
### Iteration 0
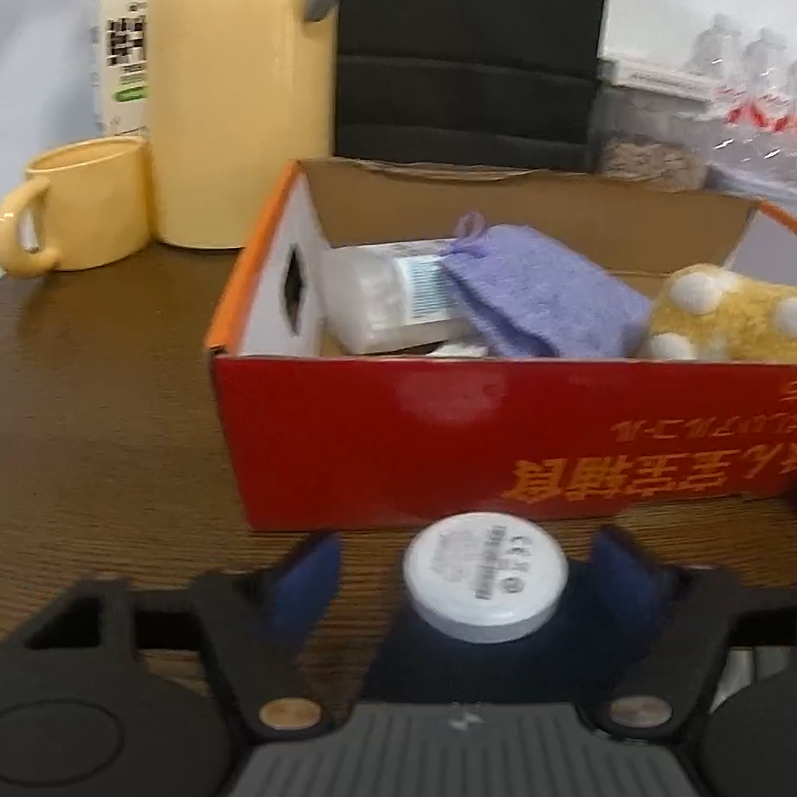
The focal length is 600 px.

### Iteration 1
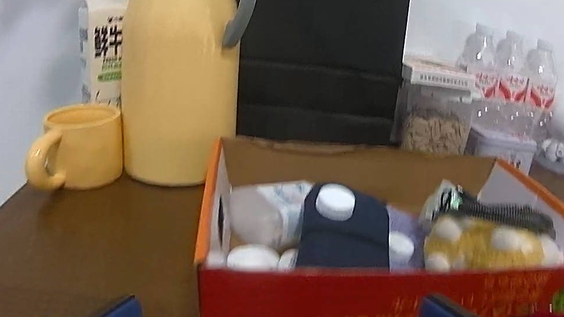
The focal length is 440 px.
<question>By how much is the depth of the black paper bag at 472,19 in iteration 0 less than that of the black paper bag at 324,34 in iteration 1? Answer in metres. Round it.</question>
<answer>0.13</answer>
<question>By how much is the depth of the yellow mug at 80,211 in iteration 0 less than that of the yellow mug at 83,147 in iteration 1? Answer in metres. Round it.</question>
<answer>0.12</answer>
